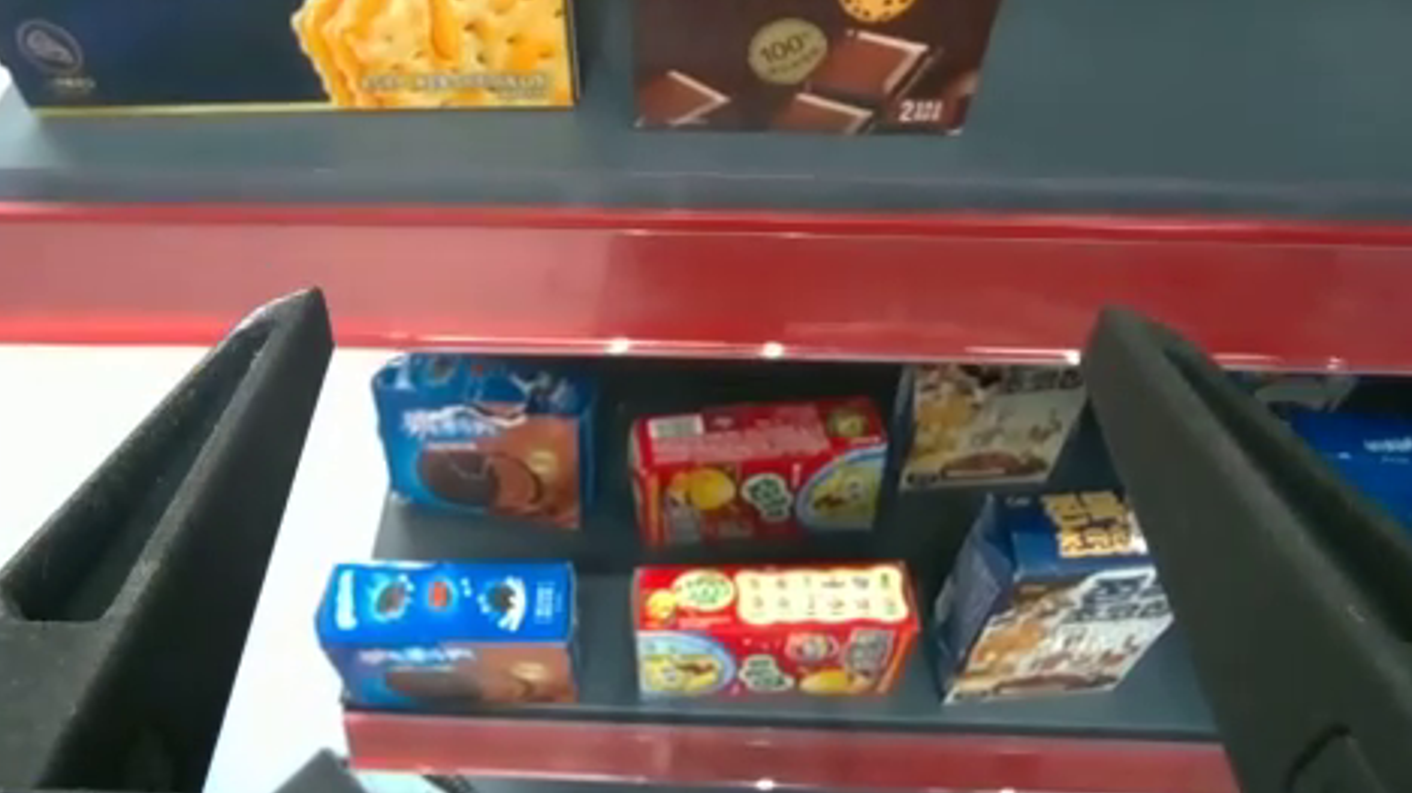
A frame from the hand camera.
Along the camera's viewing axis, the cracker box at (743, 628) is 53 cm out.
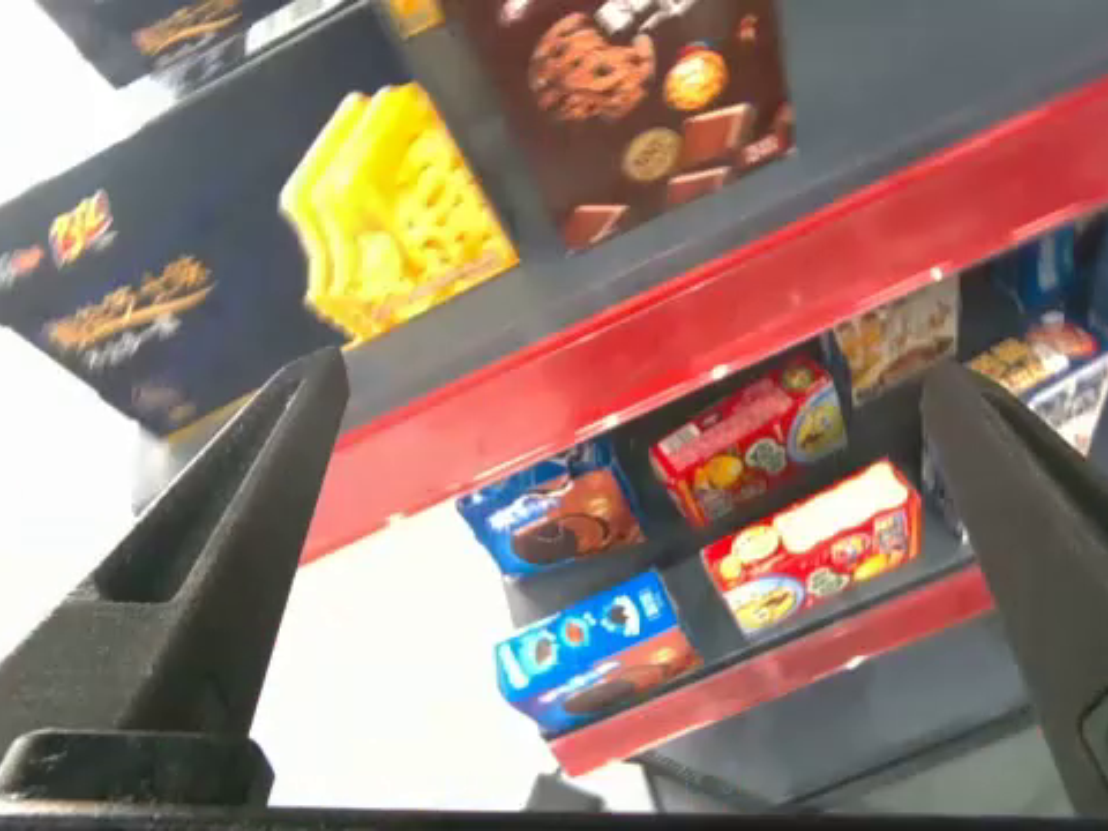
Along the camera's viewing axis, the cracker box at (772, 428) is 58 cm out.
